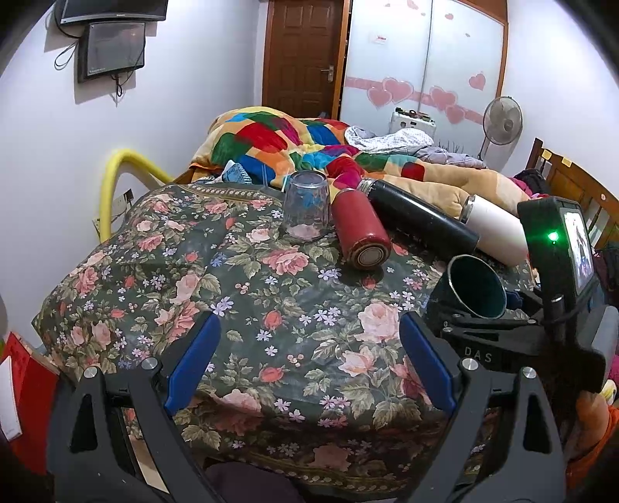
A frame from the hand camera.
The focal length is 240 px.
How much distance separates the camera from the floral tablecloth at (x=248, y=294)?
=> 258 millimeters
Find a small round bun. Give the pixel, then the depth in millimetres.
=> no small round bun in this image
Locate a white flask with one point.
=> (x=497, y=231)
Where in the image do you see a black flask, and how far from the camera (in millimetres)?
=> (x=420, y=224), 305 millimeters
